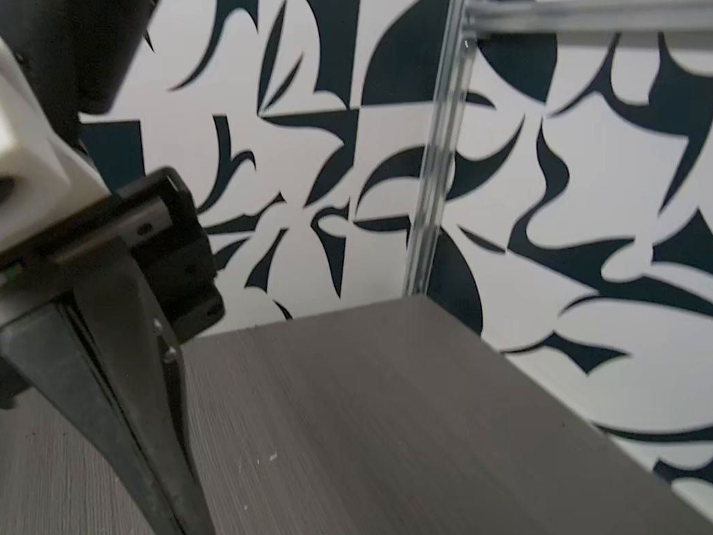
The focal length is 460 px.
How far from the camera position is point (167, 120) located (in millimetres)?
595

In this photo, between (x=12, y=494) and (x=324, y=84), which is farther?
(x=324, y=84)

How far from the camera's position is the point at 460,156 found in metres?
0.810

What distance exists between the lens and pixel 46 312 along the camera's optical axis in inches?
4.59

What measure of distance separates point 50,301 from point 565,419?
62.3 cm

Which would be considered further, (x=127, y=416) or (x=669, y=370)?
(x=669, y=370)

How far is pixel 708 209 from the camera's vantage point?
544mm

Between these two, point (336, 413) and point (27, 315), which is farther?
point (336, 413)

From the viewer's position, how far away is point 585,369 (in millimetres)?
661

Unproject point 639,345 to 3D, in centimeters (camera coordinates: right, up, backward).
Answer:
(30.4, -8.5, -60.6)

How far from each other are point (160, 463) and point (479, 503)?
44.1 centimetres

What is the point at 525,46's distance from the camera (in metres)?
0.691

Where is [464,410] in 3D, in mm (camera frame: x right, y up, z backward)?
(124, -166, -606)

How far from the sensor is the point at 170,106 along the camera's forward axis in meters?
0.593

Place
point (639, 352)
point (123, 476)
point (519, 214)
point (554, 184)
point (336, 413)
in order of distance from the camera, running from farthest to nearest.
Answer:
point (519, 214), point (554, 184), point (639, 352), point (336, 413), point (123, 476)

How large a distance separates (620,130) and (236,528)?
1.872 feet

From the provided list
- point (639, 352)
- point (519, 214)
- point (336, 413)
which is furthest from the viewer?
point (519, 214)

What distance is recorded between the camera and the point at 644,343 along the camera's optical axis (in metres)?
0.602

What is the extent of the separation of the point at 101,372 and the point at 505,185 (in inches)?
27.27

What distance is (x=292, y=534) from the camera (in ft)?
1.359

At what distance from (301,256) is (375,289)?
0.567ft

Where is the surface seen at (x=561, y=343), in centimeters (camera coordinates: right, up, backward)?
(25.7, -9.6, -68.6)

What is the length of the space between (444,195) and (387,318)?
225mm
